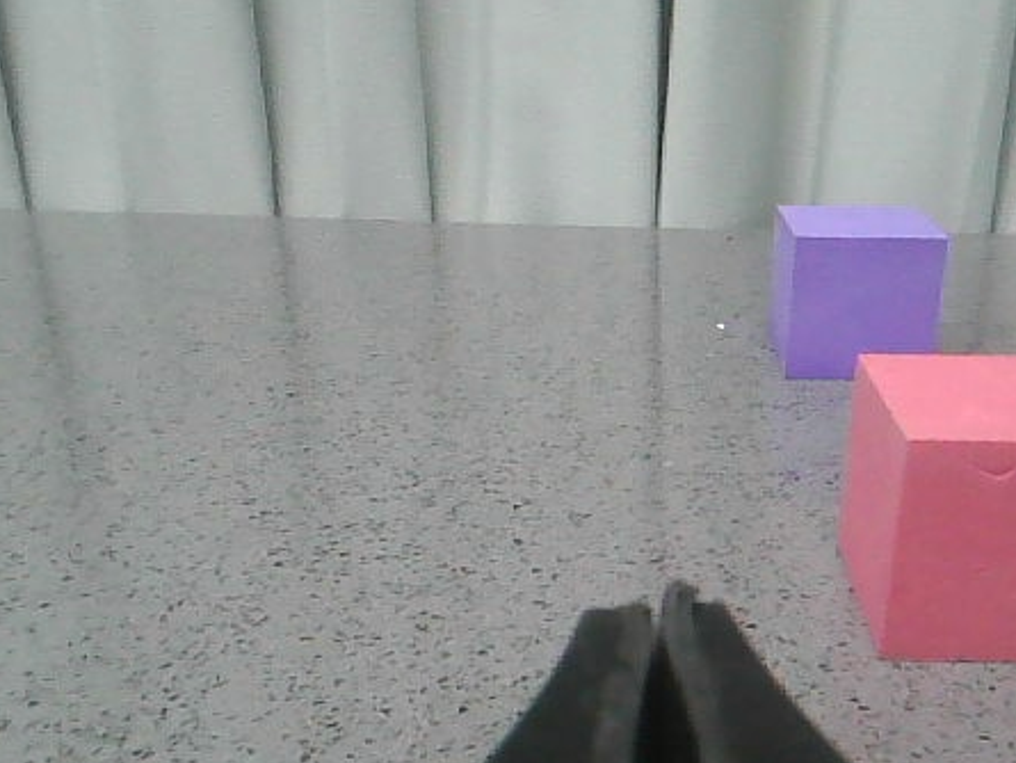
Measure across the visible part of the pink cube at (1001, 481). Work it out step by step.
Actual size: about 8.1 cm
Edge pixels: (998, 658), (1004, 357)
Apparent size = sqrt((1004 - 998)^2 + (658 - 357)^2) = 301 px
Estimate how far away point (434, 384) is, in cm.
45.0
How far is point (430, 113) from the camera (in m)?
0.69
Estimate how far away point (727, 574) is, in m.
0.32
